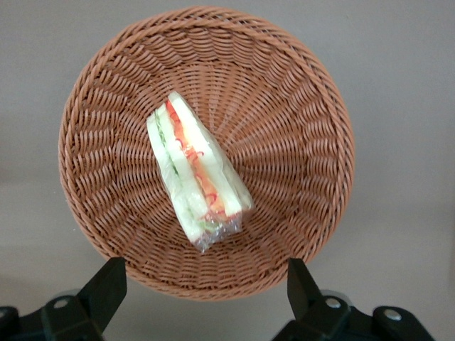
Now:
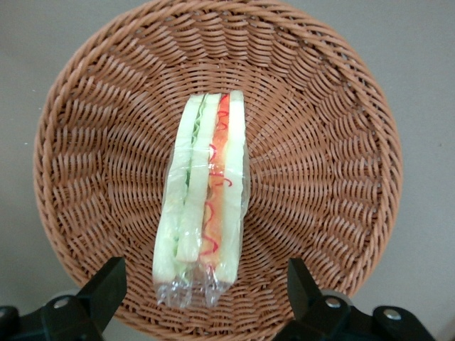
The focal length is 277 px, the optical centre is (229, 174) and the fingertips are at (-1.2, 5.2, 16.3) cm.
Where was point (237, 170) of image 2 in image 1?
[202, 142]
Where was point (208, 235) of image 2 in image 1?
[207, 193]
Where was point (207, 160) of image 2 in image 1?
[180, 150]
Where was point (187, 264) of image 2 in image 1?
[204, 218]
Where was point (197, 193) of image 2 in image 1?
[186, 173]
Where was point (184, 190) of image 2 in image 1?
[176, 177]
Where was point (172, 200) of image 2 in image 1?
[172, 189]
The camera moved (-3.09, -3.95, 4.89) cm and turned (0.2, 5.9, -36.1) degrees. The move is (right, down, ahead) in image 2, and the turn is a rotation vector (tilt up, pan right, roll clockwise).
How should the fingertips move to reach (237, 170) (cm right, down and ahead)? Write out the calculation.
Match in image 1: (202, 142)
Lens distortion: small
With the camera's turn undone = (202, 142) rotated by (-0.2, -5.9, 36.1) degrees = (199, 124)
Disparity in y = 124 - 170 = -46 px
Pixels from centre = 124 - 174 = -50 px
Depth = (focal length * move down - pixels from centre * move ahead) / disparity = (277 * (-3.95) - (-50) * 4.89) / (-46) = (-1094.15 - (-244.5)) / (-46) = -849.65 / (-46) = 18.5 cm
Right of the camera = (x - centre x) * depth / focal length = (237 - 229) * 18.5 / 277 = 0.5 cm
Down from the camera = (y - centre y) * depth / focal length = (170 - 174) * 18.5 / 277 = -0.3 cm
Offset = (right, down, depth) - fingertips = (0.5, -0.3, 18.5) - (-1.2, 5.2, 16.3) = (1.7, -5.5, 2.2) cm
Would closing now pinch that exact spot? no
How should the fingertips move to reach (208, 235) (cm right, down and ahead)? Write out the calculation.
Match in image 1: (207, 193)
Lens distortion: small
With the camera's turn undone = (207, 193) rotated by (-0.2, -5.9, 36.1) degrees = (172, 169)
Disparity in y = 169 - 235 = -66 px
Pixels from centre = 169 - 174 = -5 px
Depth = (focal length * move down - pixels from centre * move ahead) / disparity = (277 * (-3.95) - (-5) * 4.89) / (-66) = (-1094.15 - (-24.45)) / (-66) = -1069.7 / (-66) = 16.2 cm
Right of the camera = (x - centre x) * depth / focal length = (208 - 229) * 16.2 / 277 = -1.2 cm
Down from the camera = (y - centre y) * depth / focal length = (235 - 174) * 16.2 / 277 = 3.6 cm
Offset = (right, down, depth) - fingertips = (-1.2, 3.6, 16.2) - (-1.2, 5.2, 16.3) = (0.0, -1.6, -0.1) cm
Would closing now pinch that exact spot? maybe
